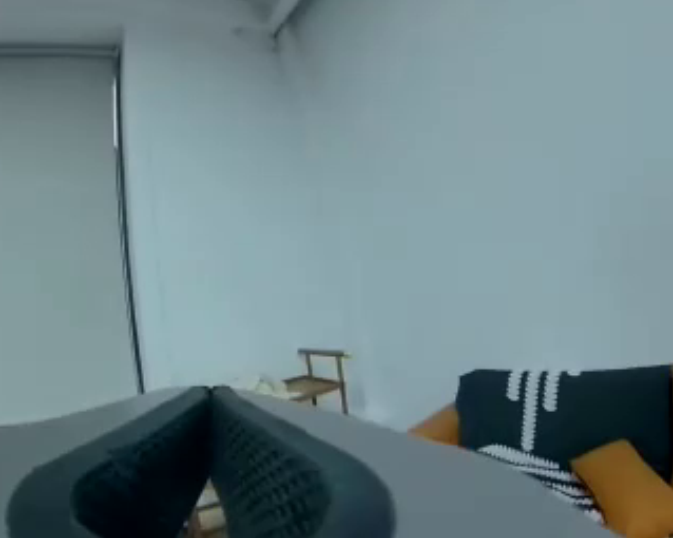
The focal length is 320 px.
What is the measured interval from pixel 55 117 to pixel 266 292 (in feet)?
5.481

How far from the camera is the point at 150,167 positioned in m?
1.396

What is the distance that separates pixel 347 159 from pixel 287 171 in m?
0.374

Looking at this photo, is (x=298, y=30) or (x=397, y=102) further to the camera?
(x=298, y=30)

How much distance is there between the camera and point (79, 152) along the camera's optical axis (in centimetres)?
134.5

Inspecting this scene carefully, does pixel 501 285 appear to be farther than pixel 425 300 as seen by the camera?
No

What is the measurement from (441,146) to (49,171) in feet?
6.805

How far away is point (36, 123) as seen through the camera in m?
1.163

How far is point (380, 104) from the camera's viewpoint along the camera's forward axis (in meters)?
1.698

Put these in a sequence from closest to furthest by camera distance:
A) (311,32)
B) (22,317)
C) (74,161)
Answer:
1. (22,317)
2. (74,161)
3. (311,32)

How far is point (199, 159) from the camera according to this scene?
5.188 feet

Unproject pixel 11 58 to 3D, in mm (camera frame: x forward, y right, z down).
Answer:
(1014, -1894, -1332)

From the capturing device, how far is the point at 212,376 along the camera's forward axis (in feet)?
4.910

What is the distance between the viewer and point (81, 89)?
1.349 m

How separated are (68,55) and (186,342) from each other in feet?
6.584

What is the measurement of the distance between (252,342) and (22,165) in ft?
5.443

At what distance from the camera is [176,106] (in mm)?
1518

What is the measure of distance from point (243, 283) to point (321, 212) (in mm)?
734

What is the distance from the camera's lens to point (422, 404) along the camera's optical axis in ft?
5.494

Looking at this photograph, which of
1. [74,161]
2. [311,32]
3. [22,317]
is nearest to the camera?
[22,317]

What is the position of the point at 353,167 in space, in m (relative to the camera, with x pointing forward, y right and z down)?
(1.892, 0.117, -0.586)

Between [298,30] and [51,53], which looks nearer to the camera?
[51,53]

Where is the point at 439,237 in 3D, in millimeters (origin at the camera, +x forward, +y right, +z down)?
(1576, 485, -140)
